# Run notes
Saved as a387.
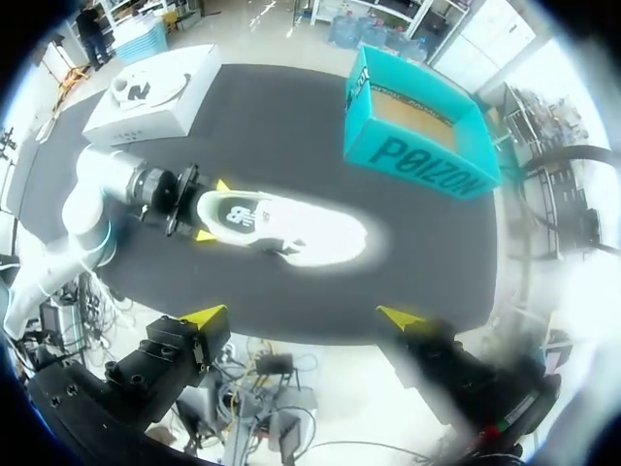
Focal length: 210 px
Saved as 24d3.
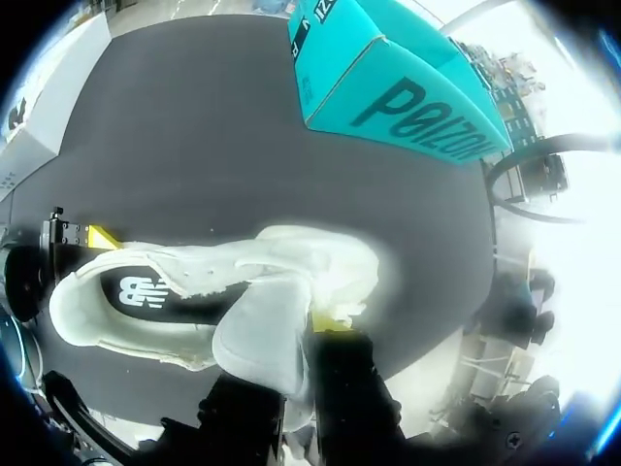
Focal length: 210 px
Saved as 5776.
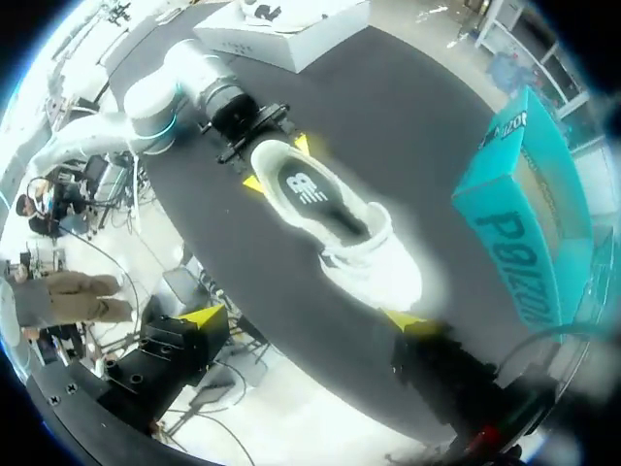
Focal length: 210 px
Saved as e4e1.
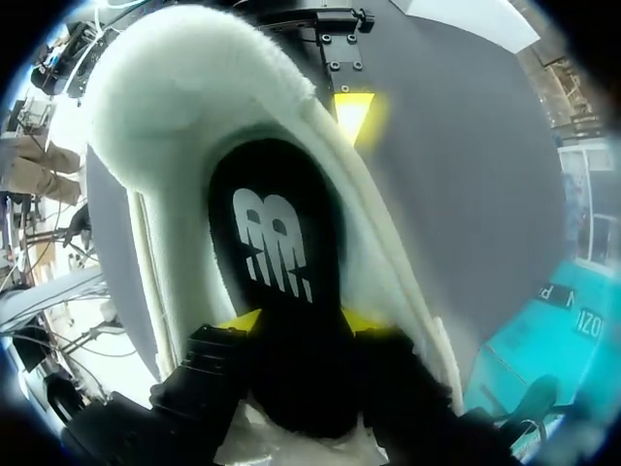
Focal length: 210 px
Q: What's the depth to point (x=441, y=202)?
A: 4.8 in
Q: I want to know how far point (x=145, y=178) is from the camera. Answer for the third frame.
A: 50.0 in
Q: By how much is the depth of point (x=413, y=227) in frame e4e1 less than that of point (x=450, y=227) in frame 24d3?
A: 8.1 in
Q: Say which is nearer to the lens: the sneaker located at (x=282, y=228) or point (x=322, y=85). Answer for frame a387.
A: The sneaker located at (x=282, y=228)
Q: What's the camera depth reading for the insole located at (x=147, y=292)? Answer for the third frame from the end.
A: 5.1 in
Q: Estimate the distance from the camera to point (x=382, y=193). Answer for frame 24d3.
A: 10.5 in
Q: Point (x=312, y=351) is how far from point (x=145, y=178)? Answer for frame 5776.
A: 69.8 in
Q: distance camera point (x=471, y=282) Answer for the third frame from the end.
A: 14.4 in
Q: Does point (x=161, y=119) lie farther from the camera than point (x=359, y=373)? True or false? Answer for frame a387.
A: False
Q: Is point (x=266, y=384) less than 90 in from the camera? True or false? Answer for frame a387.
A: True
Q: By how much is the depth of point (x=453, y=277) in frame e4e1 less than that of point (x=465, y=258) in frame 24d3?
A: 8.8 in
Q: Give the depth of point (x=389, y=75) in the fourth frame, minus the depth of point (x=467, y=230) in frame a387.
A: -13.6 in
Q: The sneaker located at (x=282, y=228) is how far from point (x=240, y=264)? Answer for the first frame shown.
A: 5.0 in
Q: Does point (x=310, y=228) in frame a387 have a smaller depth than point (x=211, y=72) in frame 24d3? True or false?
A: False
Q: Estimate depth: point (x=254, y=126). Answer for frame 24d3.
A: 8.3 in
